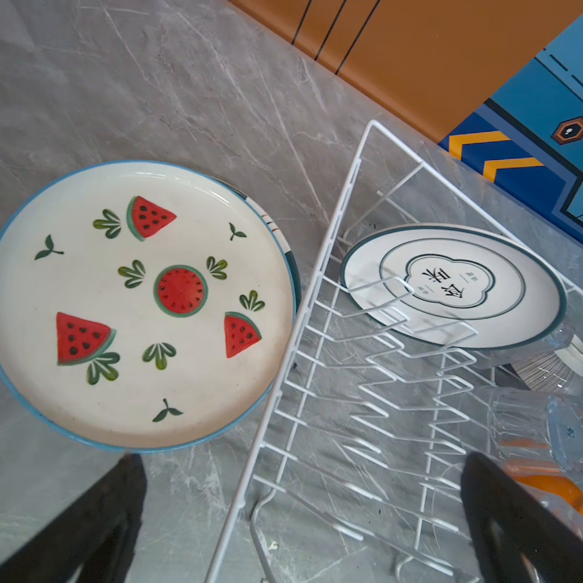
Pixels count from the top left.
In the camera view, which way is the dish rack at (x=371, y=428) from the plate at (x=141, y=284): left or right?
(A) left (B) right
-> B
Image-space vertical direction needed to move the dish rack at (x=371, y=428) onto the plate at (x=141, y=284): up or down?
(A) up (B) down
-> A
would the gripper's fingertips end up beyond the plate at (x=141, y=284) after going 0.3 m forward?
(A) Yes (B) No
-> A
